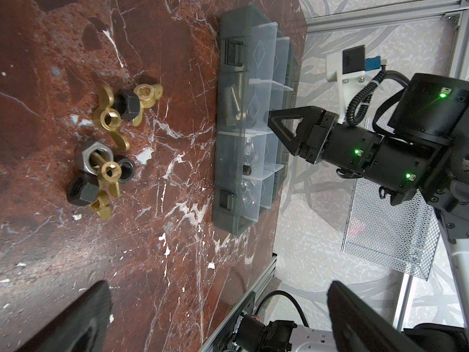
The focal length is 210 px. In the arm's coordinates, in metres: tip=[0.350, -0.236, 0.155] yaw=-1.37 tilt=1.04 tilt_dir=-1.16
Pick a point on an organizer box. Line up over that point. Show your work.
Organizer box: pixel (226, 212)
Spot straight below the gripper: (64, 214)
Gap right in the image ≈ 0.196 m
Gap up in the image ≈ -0.074 m
Image right, in the arm's axes = (cos(yaw), sin(yaw)) = (cos(-1.37), sin(-1.37)) = (0.199, -0.980)
Image up, in the arm's axes = (-sin(yaw), cos(yaw)) = (0.980, 0.199)
Move = gap right · image right + gap up · image up = 0.196 · (0.199, -0.980) + (-0.074) · (0.980, 0.199) = (-0.034, -0.207) m
Target = tip + move = (0.350, -0.236) + (-0.034, -0.207) = (0.316, -0.443) m
Length of the move = √((-0.034)² + (-0.207)²) = 0.210 m
Lined up before moving (within 0.02 m)? 0.210 ≥ 0.02, so no
